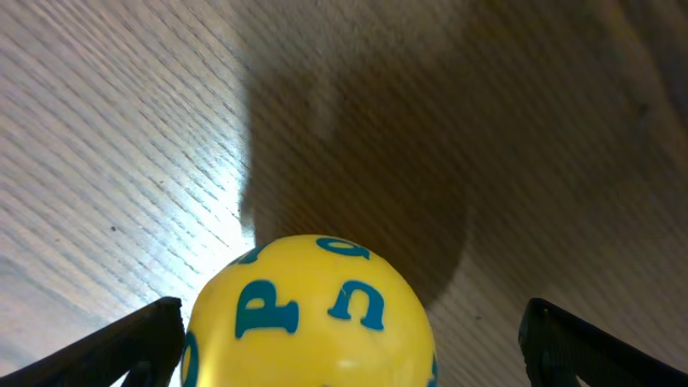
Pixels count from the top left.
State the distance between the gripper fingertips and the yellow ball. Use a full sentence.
The distance separating the yellow ball from the fingertips is 1.0 inches.

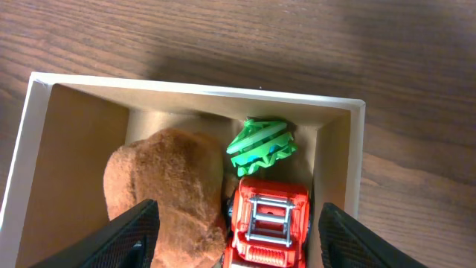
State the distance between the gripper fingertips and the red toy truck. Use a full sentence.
The distance separating the red toy truck from the fingertips is 2.5 inches.

